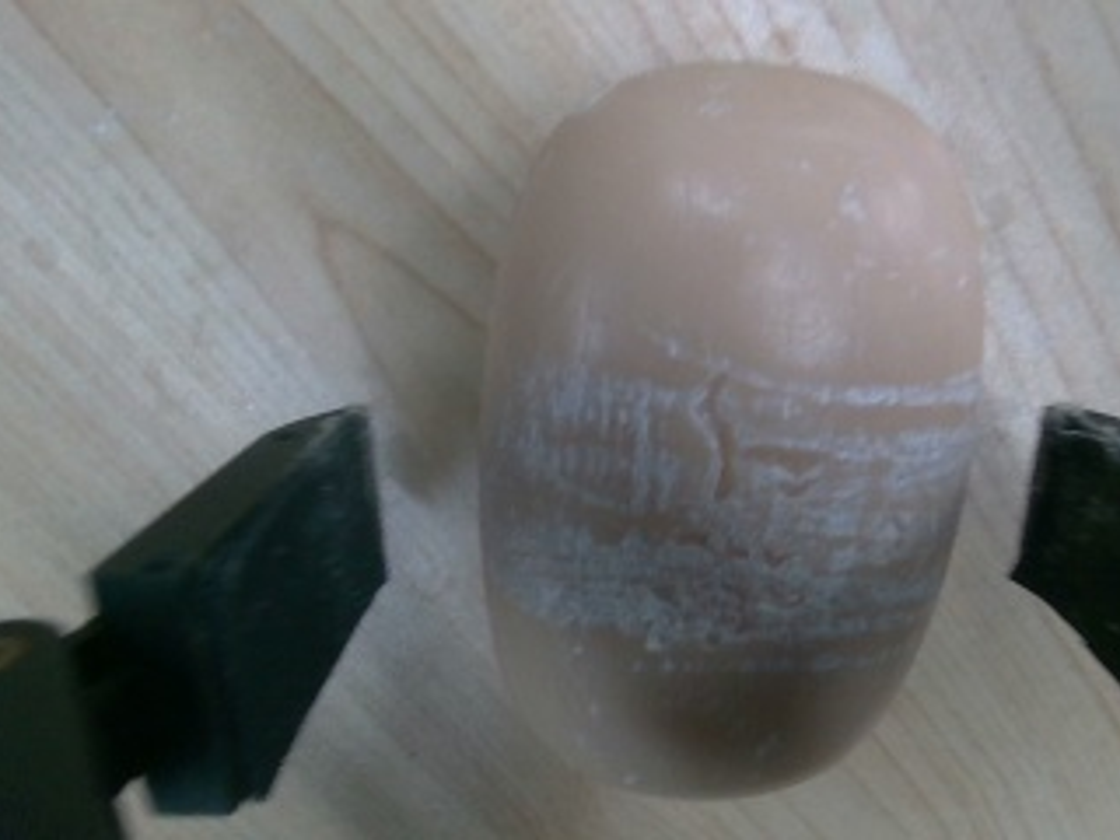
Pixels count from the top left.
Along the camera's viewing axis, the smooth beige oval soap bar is 0.065m out.
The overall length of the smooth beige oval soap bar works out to 0.073m.
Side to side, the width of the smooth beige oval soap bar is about 0.047m.
